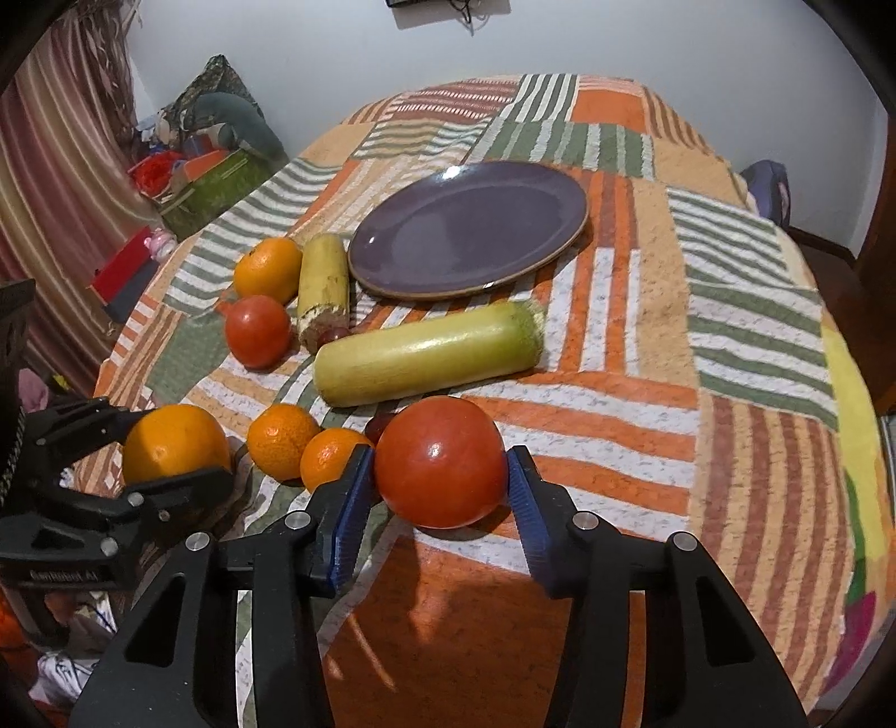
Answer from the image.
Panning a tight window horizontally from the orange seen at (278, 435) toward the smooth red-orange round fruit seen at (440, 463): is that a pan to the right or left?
Right

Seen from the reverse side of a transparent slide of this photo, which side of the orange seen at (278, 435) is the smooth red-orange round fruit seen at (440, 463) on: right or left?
Left

